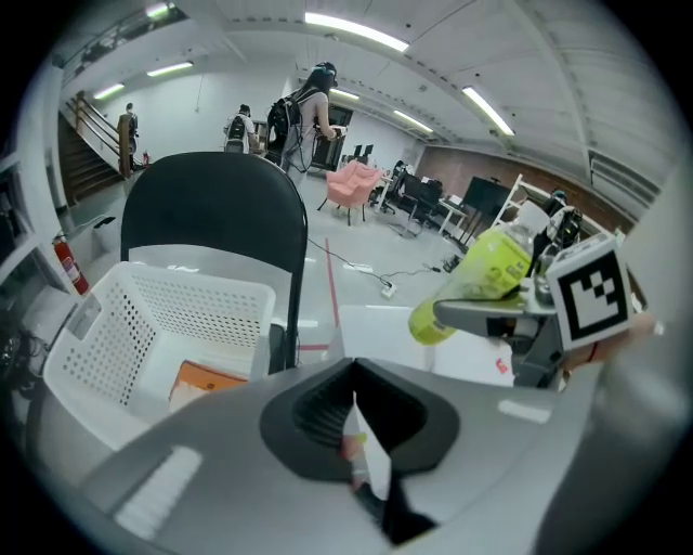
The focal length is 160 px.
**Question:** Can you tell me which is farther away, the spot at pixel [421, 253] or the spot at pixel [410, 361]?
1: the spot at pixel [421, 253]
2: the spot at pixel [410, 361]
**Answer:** 1

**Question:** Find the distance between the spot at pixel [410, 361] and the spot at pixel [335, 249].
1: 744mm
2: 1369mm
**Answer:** 2

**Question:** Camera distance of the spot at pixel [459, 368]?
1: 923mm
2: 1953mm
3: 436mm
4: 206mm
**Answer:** 3

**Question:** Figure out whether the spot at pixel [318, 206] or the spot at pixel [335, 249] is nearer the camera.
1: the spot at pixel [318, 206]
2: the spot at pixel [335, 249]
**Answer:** 2

